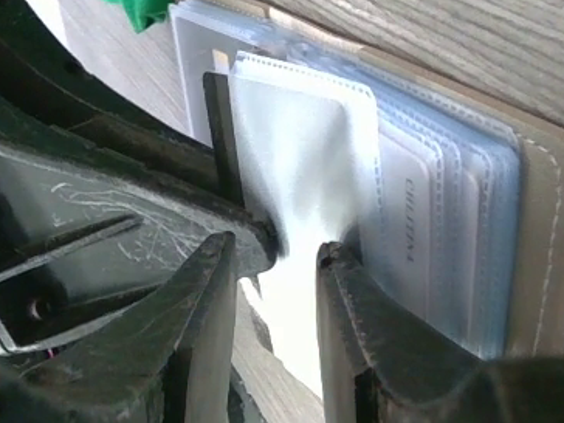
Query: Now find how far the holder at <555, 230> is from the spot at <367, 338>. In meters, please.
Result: 0.037 m
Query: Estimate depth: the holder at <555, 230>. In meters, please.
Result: 0.104 m
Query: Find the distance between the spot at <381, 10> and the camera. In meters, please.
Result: 0.129 m
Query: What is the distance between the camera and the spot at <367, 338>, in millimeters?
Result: 89 mm
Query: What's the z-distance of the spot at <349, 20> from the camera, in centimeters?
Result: 14.1 cm
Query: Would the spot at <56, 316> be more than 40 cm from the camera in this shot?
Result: no
